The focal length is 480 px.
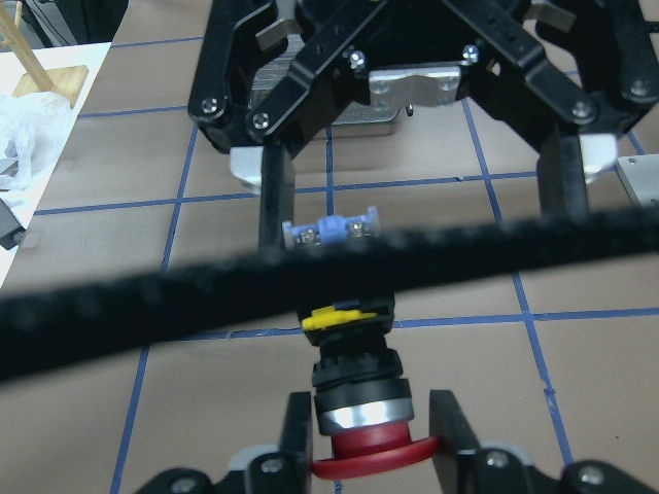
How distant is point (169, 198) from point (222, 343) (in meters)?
0.281

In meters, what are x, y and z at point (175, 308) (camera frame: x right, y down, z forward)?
(-0.043, 0.016, 0.132)

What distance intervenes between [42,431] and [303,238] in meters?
0.562

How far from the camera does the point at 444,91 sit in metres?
0.161

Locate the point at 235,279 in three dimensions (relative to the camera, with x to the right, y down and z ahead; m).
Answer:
(-0.028, 0.009, 0.137)

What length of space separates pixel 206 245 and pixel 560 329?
48.4 centimetres

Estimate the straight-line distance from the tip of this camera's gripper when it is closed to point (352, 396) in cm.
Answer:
2.8

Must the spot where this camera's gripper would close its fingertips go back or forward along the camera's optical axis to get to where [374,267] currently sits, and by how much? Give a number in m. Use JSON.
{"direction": "back", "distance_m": 0.023}

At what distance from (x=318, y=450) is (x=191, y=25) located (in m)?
0.971

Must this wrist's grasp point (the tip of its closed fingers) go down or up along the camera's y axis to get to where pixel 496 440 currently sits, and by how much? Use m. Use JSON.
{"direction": "down", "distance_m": 0.146}

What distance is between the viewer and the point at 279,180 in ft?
0.508

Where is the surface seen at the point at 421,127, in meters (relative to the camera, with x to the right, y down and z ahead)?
(0.151, -0.206, 0.805)

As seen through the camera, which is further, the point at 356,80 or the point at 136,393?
the point at 136,393

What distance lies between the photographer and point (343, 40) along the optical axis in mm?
156

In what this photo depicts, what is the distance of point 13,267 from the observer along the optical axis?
70.1 centimetres

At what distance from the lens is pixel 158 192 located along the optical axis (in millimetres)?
767

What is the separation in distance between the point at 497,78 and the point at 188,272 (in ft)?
0.385

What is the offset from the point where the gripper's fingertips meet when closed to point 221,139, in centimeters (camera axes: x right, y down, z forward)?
(-5.0, -9.5, 0.2)

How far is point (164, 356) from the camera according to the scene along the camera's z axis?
0.597 m

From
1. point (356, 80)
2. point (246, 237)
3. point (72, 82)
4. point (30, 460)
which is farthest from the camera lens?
point (72, 82)

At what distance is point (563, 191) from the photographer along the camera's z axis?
0.148 metres

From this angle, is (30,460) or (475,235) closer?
(475,235)

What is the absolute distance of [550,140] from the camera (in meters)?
0.157

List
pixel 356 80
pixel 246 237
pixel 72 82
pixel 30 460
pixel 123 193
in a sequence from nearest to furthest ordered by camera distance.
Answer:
pixel 356 80, pixel 30 460, pixel 246 237, pixel 123 193, pixel 72 82

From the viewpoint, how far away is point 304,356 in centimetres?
58.1

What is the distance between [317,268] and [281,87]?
0.207 feet

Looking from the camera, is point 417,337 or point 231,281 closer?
point 231,281
